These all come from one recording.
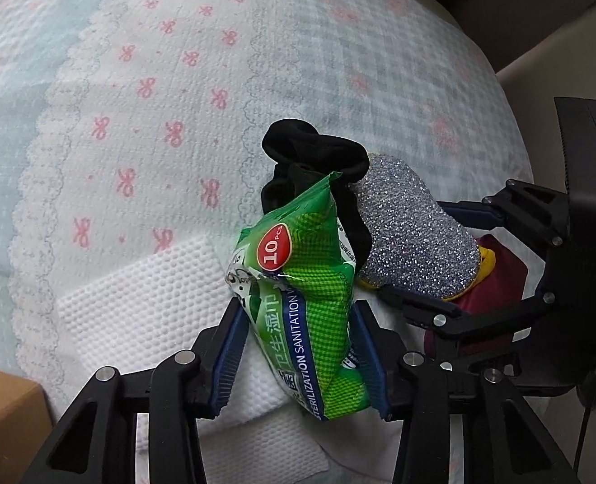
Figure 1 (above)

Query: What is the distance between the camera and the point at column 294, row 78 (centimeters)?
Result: Approx. 17.1 cm.
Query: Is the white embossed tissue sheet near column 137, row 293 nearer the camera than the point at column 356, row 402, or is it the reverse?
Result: The point at column 356, row 402.
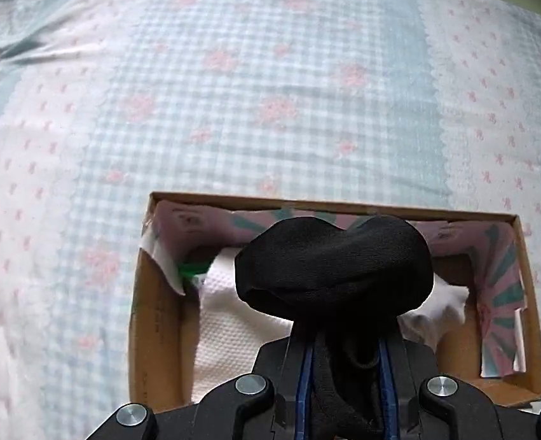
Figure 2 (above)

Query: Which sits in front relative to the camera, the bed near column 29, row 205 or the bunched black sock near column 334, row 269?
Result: The bunched black sock.
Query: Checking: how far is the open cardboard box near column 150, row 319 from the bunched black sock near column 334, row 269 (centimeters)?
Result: Approx. 22.6 cm.
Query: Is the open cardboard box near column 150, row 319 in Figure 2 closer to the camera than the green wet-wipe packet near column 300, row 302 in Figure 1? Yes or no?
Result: No.
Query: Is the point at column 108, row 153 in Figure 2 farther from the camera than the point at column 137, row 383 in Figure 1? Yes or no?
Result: Yes.
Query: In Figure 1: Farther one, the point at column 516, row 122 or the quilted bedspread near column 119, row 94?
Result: The point at column 516, row 122.
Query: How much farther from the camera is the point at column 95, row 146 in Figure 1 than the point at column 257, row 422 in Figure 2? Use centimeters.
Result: 4.8 cm.
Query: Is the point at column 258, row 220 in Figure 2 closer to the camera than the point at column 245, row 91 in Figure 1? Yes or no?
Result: No.
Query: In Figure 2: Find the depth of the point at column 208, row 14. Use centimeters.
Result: Approx. 51.3 cm.
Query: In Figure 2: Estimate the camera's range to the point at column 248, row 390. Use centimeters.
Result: Approx. 7.7 cm.
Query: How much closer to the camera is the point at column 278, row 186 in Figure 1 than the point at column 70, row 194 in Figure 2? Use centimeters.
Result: 27.9 cm.
